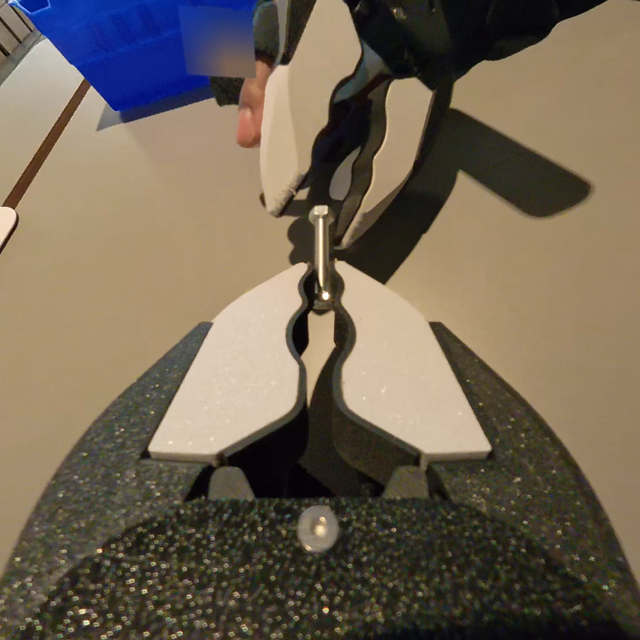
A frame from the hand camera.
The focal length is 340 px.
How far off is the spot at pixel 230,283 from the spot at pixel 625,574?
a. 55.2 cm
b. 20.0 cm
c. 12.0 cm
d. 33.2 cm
b. 20.0 cm
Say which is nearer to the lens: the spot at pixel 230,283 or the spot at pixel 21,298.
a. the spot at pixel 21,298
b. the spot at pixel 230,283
b. the spot at pixel 230,283
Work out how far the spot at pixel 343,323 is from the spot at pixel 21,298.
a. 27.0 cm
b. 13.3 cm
a. 27.0 cm
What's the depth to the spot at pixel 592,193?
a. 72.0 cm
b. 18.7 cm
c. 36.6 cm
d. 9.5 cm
b. 18.7 cm
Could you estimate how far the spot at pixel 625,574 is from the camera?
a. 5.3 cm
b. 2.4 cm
a. 5.3 cm
